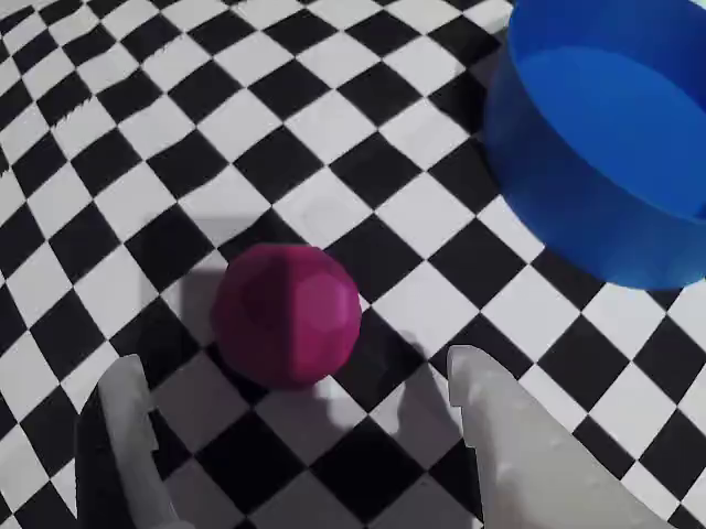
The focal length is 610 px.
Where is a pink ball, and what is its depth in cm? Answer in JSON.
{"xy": [285, 314], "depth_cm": 11.9}
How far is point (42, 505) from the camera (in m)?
0.122
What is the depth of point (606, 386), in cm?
14.9
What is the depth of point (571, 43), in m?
0.199
